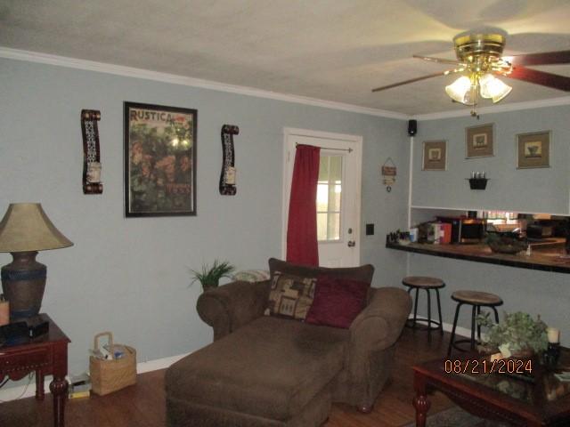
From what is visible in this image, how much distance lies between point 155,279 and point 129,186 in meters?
0.77

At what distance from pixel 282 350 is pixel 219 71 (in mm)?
2071

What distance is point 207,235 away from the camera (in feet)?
12.7

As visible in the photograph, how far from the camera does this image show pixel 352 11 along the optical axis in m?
2.24

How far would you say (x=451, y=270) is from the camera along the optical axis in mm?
4926

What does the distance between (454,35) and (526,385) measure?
6.25 feet

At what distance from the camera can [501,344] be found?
261 centimetres

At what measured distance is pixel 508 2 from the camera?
2094 millimetres

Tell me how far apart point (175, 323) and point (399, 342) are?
217cm

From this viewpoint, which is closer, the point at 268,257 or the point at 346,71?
the point at 346,71

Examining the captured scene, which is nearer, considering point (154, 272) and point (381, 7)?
point (381, 7)

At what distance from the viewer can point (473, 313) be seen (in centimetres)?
386

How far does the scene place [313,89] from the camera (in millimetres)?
3977

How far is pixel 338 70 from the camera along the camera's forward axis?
11.0 ft

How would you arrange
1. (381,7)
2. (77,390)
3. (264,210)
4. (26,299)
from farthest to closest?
(264,210)
(77,390)
(26,299)
(381,7)

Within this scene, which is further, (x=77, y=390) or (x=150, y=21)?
(x=77, y=390)

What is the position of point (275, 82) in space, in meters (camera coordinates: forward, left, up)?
(3.74, 0.08, 1.07)

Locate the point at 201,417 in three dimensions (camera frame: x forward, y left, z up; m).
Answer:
(2.41, 0.44, -1.07)

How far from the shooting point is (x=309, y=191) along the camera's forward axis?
4453 mm

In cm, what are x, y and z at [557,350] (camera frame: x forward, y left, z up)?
(258, -153, -77)

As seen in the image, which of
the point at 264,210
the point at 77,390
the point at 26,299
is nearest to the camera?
the point at 26,299

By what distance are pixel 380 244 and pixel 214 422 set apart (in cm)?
318

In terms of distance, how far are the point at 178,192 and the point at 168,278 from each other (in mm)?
701
